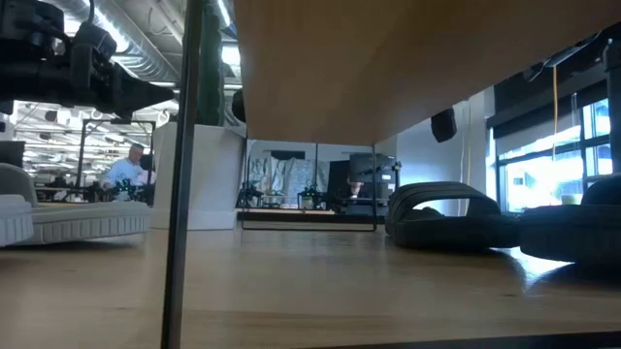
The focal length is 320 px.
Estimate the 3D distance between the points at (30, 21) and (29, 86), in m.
0.086
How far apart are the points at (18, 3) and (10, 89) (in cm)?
11.2
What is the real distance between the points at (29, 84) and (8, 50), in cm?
6.1
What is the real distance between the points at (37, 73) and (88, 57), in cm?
10.4
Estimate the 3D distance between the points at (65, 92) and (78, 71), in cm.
8.3
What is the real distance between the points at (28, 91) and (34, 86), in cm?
1.2
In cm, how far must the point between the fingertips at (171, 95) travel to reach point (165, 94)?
0.9
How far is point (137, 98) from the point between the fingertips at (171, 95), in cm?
4.6
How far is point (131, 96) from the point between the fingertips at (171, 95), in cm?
5.3
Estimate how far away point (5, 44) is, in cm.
41.1
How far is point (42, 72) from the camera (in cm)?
40.7
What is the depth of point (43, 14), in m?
0.422
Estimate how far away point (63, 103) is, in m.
0.436
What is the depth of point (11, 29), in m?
0.403
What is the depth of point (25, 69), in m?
0.402
